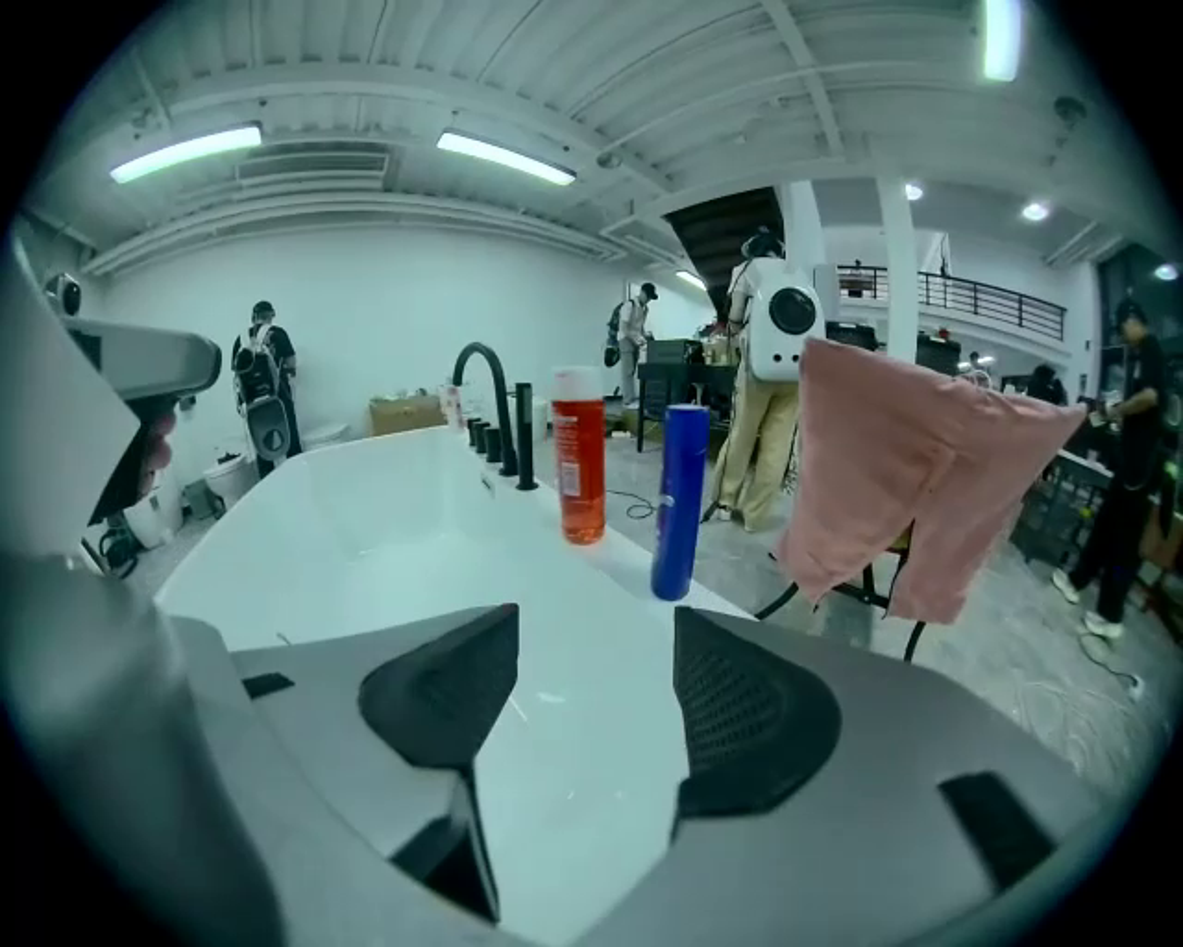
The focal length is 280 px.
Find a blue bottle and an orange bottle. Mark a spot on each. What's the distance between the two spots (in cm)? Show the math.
Blue bottle: at (679, 498), depth ≈ 22.1 cm
Orange bottle: at (579, 455), depth ≈ 30.7 cm
Difference across the image ≈ 9.4 cm
Depth difference = 30.7 - 22.1 = 8.6 cm
Distance = √(difference across the image² + depth difference²) = √(9.4² + 8.6²) = 12.7 cm
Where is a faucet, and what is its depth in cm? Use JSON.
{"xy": [503, 407], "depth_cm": 56.5}
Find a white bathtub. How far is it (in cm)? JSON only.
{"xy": [372, 537], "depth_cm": 96.5}
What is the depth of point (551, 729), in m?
0.401
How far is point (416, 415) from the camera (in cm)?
205.1
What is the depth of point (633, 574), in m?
0.296
